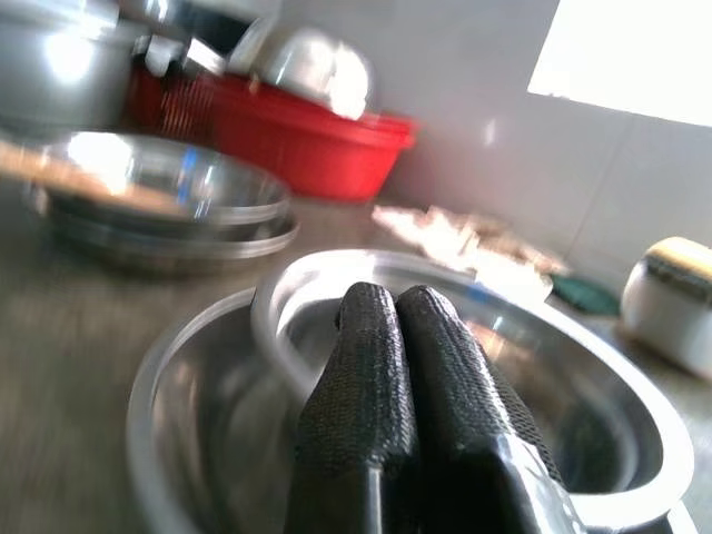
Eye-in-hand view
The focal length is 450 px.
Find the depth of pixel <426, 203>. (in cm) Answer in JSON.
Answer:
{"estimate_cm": 66.2}
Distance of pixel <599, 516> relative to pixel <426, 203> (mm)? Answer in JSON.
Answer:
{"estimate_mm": 581}
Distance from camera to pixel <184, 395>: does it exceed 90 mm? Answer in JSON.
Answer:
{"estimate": true}
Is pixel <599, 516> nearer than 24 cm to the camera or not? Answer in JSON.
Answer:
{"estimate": true}
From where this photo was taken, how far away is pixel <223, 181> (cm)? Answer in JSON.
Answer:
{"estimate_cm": 33.7}
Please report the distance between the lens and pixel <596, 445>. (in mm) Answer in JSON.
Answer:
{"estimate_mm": 168}
